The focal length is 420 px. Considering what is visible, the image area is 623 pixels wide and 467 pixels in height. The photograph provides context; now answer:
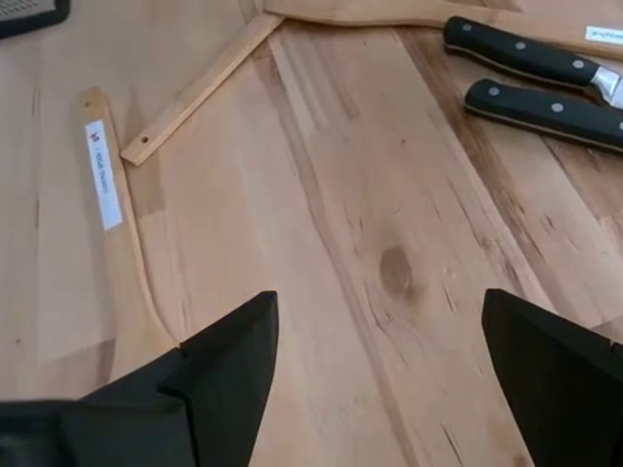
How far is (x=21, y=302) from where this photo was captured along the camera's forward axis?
0.258 meters

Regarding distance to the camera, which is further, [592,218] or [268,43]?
[268,43]

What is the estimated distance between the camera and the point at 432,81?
0.271 metres

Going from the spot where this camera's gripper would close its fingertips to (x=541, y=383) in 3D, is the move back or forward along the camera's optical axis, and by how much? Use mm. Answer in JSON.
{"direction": "back", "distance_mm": 32}

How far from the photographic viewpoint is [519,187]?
226 millimetres

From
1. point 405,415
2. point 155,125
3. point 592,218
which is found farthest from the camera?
point 155,125

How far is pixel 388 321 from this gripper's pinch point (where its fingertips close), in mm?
107

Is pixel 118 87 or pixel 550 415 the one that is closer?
pixel 550 415

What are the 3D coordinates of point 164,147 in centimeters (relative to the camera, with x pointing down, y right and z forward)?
(-5.8, -9.7, 29.1)

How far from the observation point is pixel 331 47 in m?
0.301

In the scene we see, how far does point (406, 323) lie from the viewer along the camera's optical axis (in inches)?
8.16

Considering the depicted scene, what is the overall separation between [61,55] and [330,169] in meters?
0.256

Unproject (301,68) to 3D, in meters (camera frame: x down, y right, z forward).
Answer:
(-0.117, -0.006, 0.299)

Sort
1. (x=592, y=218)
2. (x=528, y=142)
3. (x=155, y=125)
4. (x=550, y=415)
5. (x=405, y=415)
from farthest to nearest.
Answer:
(x=155, y=125), (x=528, y=142), (x=592, y=218), (x=405, y=415), (x=550, y=415)

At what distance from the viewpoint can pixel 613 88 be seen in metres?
0.228

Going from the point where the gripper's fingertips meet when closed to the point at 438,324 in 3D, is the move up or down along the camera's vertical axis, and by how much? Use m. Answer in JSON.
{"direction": "down", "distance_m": 0.026}

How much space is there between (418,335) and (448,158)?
4.19 inches

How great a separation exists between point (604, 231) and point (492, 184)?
0.062m

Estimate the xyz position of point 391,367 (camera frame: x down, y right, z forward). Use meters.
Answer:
(0.065, 0.039, 0.200)

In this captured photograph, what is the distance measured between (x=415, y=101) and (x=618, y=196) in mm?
130

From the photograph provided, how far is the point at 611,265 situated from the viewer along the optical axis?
0.198 m

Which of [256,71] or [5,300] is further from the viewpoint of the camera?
[256,71]

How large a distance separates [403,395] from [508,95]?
0.176m

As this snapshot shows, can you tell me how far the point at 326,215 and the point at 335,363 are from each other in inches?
3.26

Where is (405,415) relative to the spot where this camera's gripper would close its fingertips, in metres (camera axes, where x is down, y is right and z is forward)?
(0.065, 0.023, 0.082)

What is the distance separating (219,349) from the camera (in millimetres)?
74

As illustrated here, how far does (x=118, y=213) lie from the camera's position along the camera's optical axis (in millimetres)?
270
